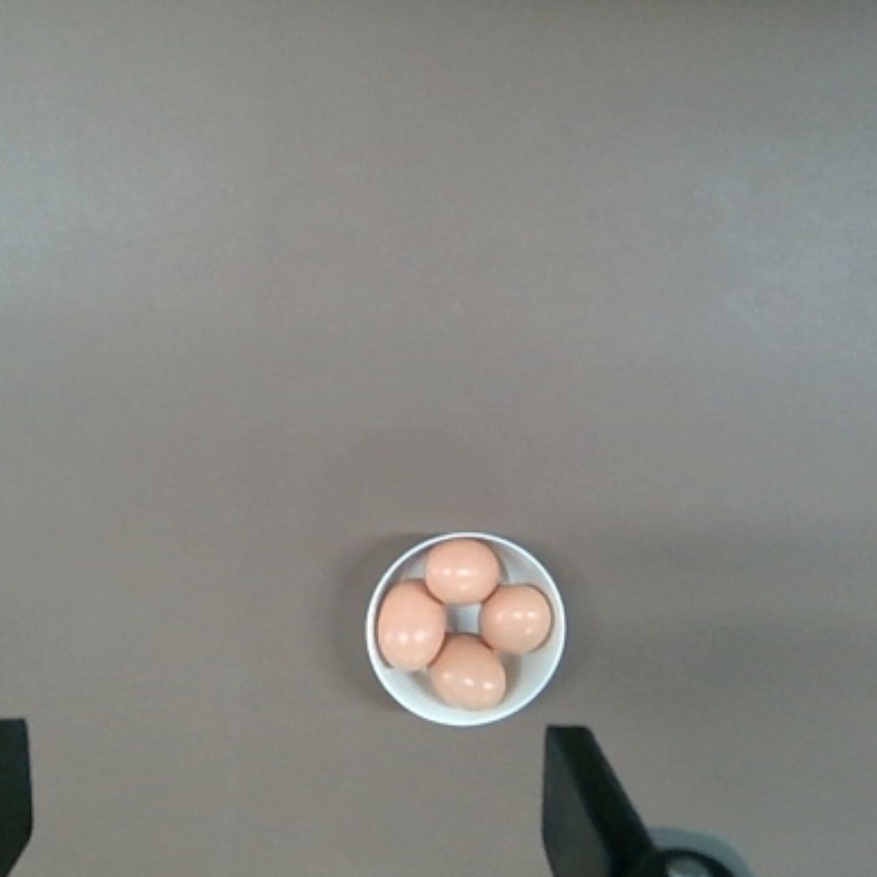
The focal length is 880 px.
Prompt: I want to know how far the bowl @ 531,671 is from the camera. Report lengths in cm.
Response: Looks like 53.1 cm.

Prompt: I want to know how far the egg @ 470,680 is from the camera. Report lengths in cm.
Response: Looks like 50.6 cm.

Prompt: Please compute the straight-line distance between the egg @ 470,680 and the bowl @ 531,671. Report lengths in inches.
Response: Best guess: 1.9 in.

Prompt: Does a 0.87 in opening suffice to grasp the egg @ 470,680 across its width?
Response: nope

